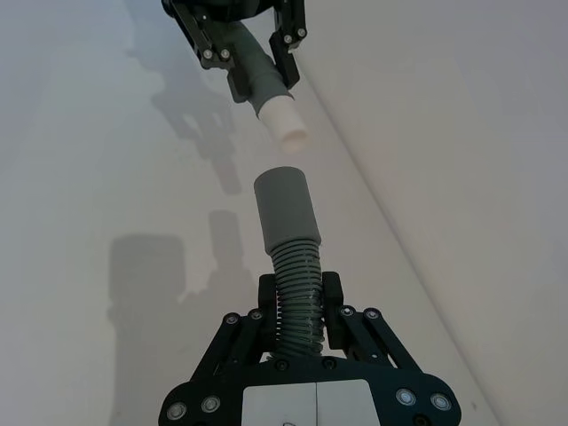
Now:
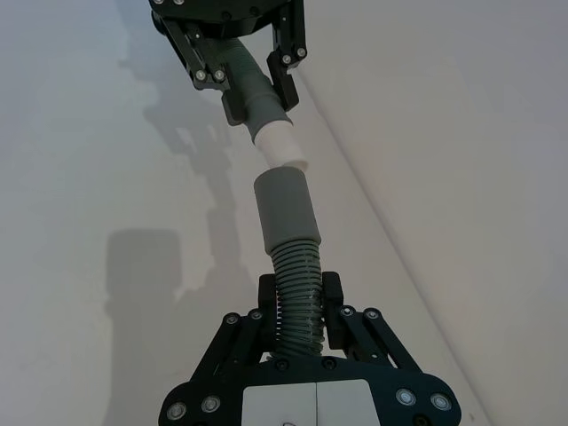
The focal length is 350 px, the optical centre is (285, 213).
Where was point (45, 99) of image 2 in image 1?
[53, 84]
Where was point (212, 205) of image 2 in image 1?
[217, 192]
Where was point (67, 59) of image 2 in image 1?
[75, 46]
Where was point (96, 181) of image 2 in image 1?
[102, 165]
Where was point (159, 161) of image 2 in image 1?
[164, 147]
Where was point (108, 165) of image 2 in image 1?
[114, 150]
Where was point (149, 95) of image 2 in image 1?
[156, 83]
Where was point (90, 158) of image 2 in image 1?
[97, 142]
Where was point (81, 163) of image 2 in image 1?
[87, 147]
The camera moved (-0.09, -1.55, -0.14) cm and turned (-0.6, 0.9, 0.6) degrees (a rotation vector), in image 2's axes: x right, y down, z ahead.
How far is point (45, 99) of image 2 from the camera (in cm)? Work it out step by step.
Match in image 1: (53, 84)
Lens distortion: small
Without the rotation = (53, 84) rotated by (0.6, -0.9, -0.6) degrees = (43, 81)
Parallax in y = 81 - 99 = -18 px
Pixels from centre = 81 - 213 = -132 px
Depth = (focal length * move down - pixels from centre * move ahead) / parallax = (350 * (-1.55) - (-132) * (-0.14)) / (-18) = (-542.5 - 18.48) / (-18) = -560.98 / (-18) = 31.2 cm
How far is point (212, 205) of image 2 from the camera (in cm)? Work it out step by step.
Match in image 1: (217, 192)
Lens distortion: small
Without the rotation = (217, 192) rotated by (0.6, -0.9, -0.6) degrees = (211, 189)
Parallax in y = 189 - 205 = -16 px
Pixels from centre = 189 - 213 = -24 px
Depth = (focal length * move down - pixels from centre * move ahead) / parallax = (350 * (-1.55) - (-24) * (-0.14)) / (-16) = (-542.5 - 3.36) / (-16) = -545.86 / (-16) = 34.1 cm
